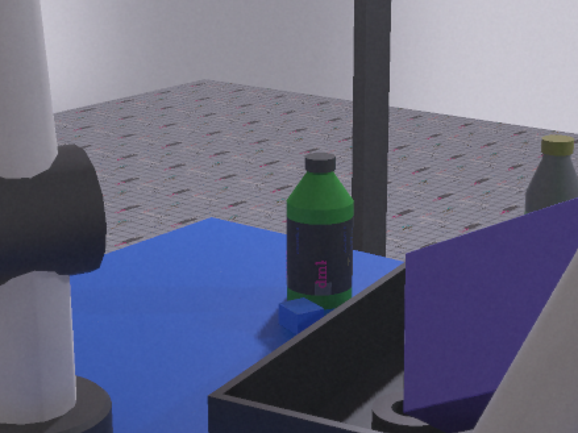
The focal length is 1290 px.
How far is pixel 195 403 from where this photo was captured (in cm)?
105.5

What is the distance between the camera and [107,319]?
4.063 ft

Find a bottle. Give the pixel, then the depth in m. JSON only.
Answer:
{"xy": [320, 236], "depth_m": 1.239}

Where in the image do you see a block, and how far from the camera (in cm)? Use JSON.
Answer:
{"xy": [299, 315], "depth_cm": 119.0}

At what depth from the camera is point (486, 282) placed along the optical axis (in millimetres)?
869

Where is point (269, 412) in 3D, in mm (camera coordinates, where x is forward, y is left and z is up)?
(868, 13, -133)

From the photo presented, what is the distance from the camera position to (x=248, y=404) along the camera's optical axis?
877 mm

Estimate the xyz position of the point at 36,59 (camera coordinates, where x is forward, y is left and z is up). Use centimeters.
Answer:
(89.8, 17.7, 10.9)

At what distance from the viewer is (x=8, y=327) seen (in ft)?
3.01

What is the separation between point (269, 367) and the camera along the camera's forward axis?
0.95 meters

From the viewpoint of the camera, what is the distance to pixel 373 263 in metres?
1.40

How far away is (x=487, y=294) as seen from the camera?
2.835ft
